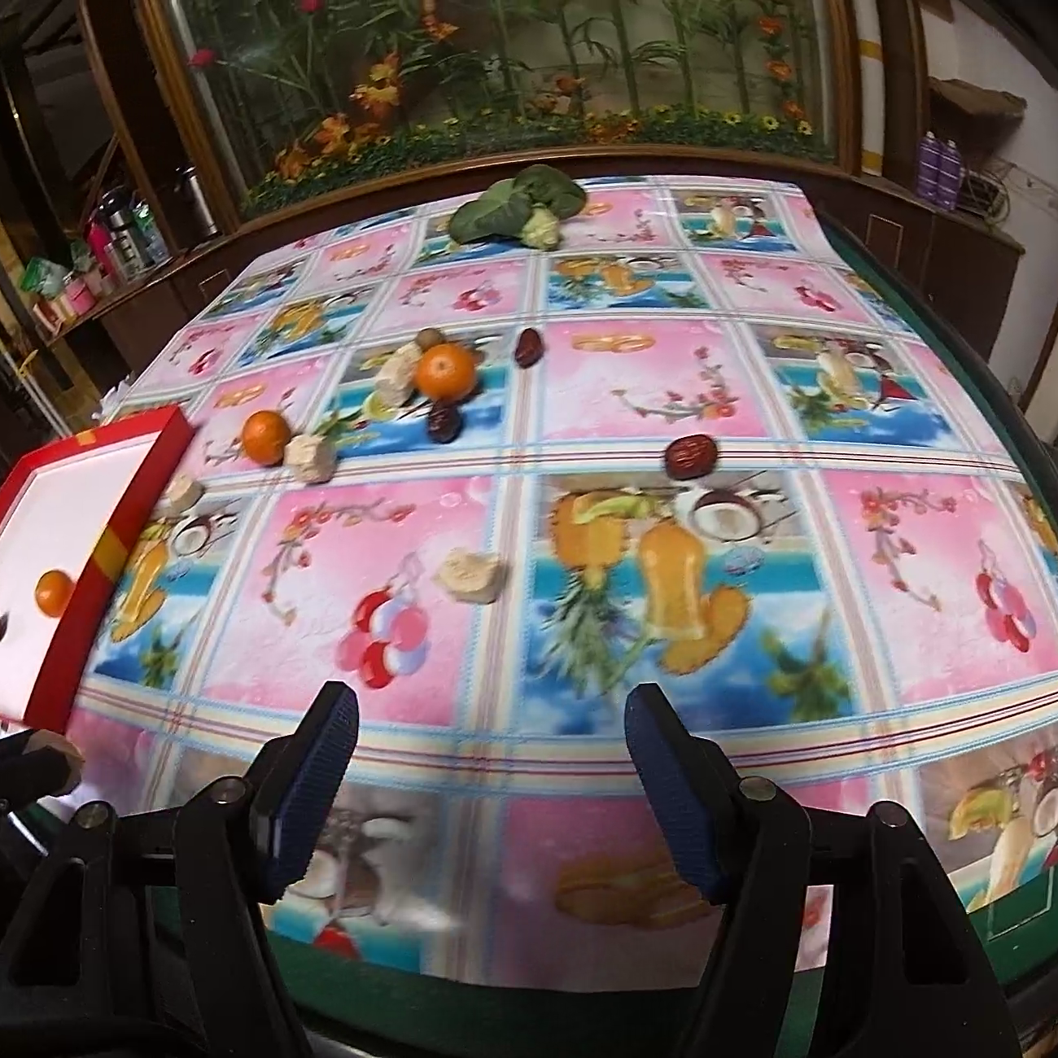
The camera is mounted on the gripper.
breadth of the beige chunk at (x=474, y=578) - 2.7 centimeters
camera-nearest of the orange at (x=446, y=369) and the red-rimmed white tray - the orange
